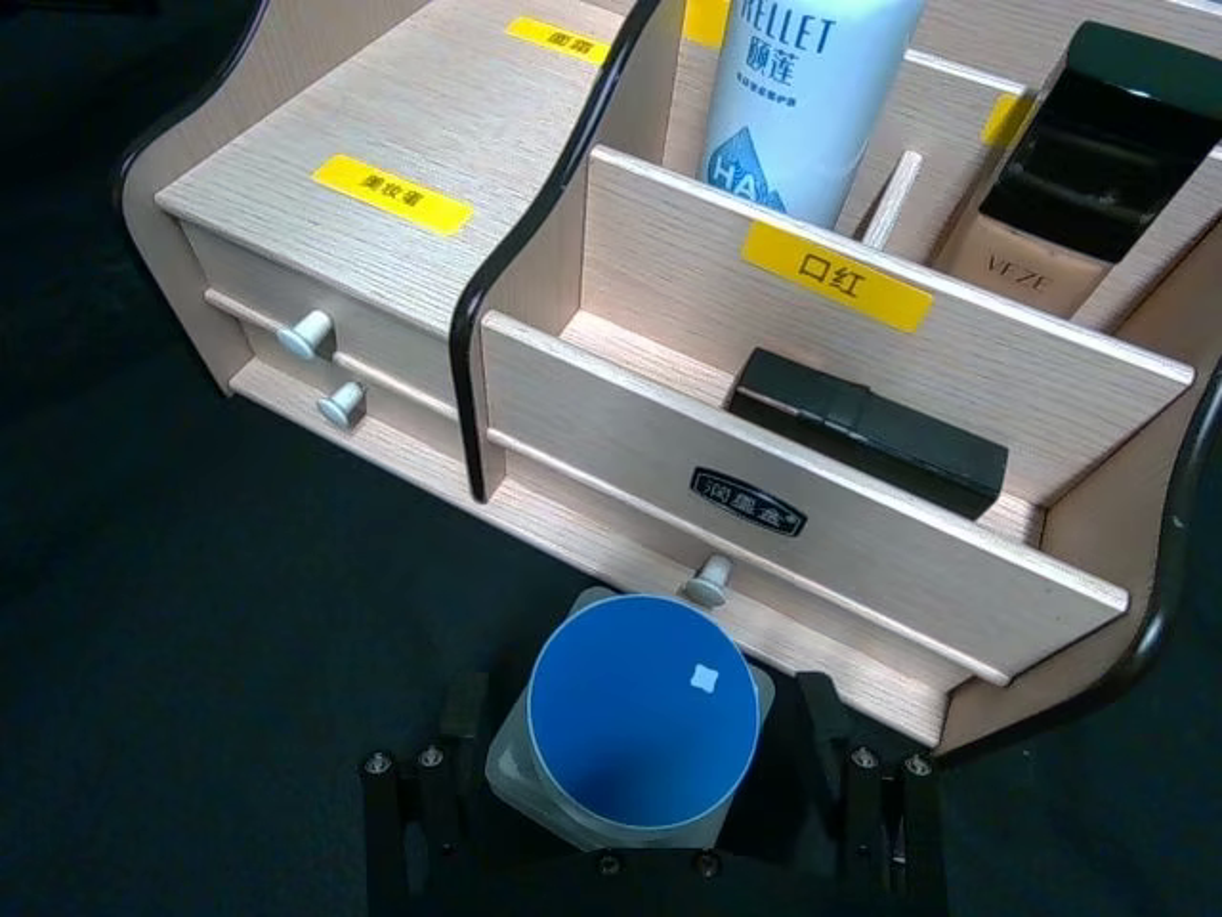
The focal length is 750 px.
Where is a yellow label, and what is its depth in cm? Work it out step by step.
Position in the image: (839, 274)
Endpoints: (746, 237), (925, 318)
Span in the image = √((925 − 746)² + (318 − 237)²) = 196 px
Physical span ≈ 5.1 cm
Distance from the camera = focal length × physical span ÷ span in the image = 750 × 5.1 ÷ 196 = 19.5 cm
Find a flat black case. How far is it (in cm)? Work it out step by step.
Position in the image: (871, 430)
Endpoints: (737, 375), (998, 488)
Span in the image = √((998 − 737)² + (488 − 375)²) = 284 px
Physical span ≈ 7.7 cm
Distance from the camera = focal length × physical span ÷ span in the image = 750 × 7.7 ÷ 284 = 20.3 cm
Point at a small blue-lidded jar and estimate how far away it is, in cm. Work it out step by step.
Position in the image: (638, 711)
Endpoints: (531, 671), (742, 783)
Span in the image = √((742 − 531)² + (783 − 671)²) = 239 px
Physical span ≈ 5.3 cm
Distance from the camera = focal length × physical span ÷ span in the image = 750 × 5.3 ÷ 239 = 16.6 cm
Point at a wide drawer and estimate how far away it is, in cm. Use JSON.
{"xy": [814, 606], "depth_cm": 22.1}
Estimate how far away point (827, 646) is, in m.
0.23
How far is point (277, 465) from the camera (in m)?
0.26
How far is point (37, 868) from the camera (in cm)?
19.3
